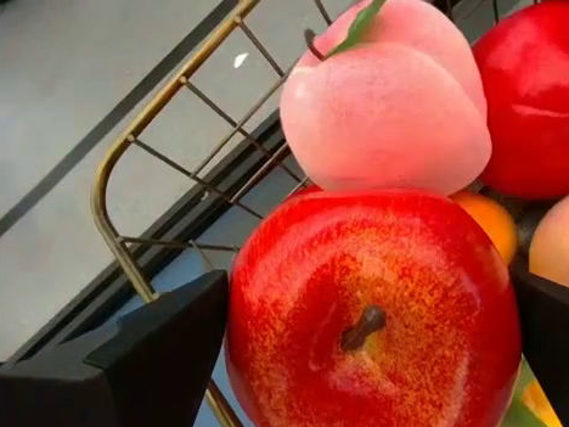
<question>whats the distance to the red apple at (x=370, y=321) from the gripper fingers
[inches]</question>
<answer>0.9</answer>
